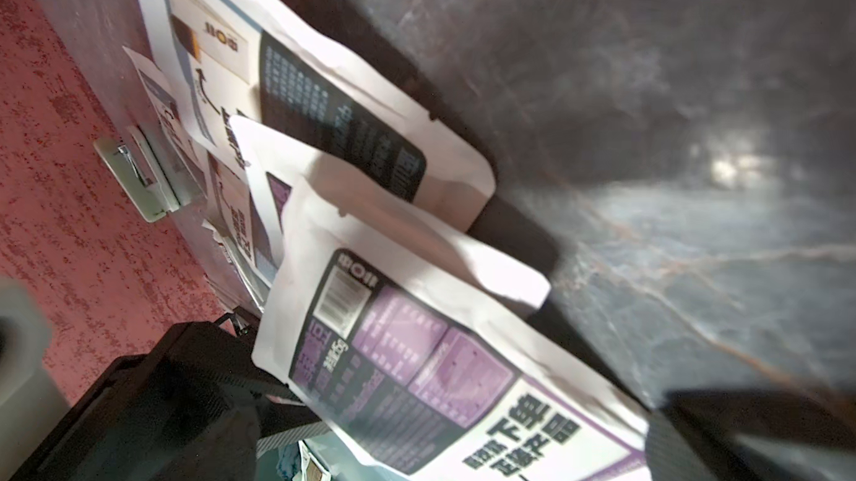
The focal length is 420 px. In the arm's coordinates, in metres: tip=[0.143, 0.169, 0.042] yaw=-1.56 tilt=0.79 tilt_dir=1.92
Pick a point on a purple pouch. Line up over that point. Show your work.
Purple pouch: at (424, 386)
Where the gripper would land: (488, 386)
Offset right in the picture ≈ -0.015 m
Offset up in the picture ≈ -0.009 m
Picture right, in the arm's axes = (cos(yaw), sin(yaw)) = (cos(-1.56), sin(-1.56)) = (0.011, -1.000)
Picture up, in the arm's axes = (-sin(yaw), cos(yaw)) = (1.000, 0.011)
Move = offset right × picture right + offset up × picture up = -0.015 × (0.011, -1.000) + (-0.009) × (1.000, 0.011) = (-0.009, 0.015) m
New position = tip + move = (0.143, 0.169) + (-0.009, 0.015) = (0.134, 0.184) m
Distance to move = √((-0.009)² + 0.015²) = 0.017 m
Already lined up (within 0.02 m)? 0.017 < 0.02, so yes
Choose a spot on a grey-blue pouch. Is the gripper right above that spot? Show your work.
Grey-blue pouch: at (308, 91)
Where the gripper would land: (488, 386)
Offset right in the picture ≈ -0.071 m
Offset up in the picture ≈ 0.047 m
Picture right, in the arm's axes = (cos(yaw), sin(yaw)) = (cos(-1.56), sin(-1.56)) = (0.011, -1.000)
Picture up, in the arm's axes = (-sin(yaw), cos(yaw)) = (1.000, 0.011)
Move = offset right × picture right + offset up × picture up = -0.071 × (0.011, -1.000) + 0.047 × (1.000, 0.011) = (0.046, 0.072) m
New position = tip + move = (0.143, 0.169) + (0.046, 0.072) = (0.189, 0.241) m
Distance to move = √(0.046² + 0.072²) = 0.085 m
Lined up (within 0.02 m)? 0.085 ≥ 0.02, so no
